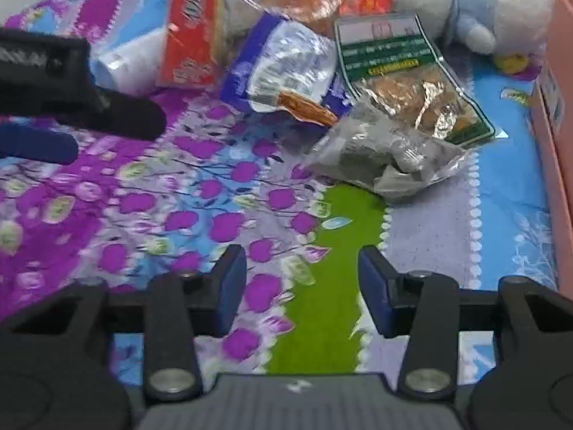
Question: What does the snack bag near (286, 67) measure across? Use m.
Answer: 0.088

